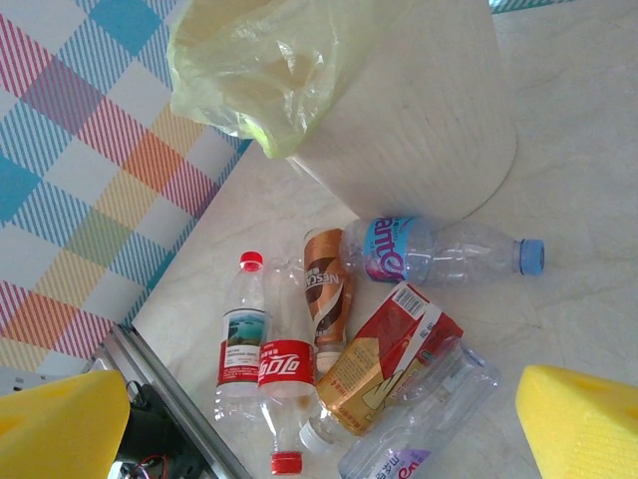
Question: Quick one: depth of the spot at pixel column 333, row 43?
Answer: about 24.4cm

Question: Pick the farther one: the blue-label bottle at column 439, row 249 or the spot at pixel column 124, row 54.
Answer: the spot at pixel column 124, row 54

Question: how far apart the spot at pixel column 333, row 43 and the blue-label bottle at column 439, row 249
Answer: about 21.7cm

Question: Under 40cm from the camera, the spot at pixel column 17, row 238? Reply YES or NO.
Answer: NO

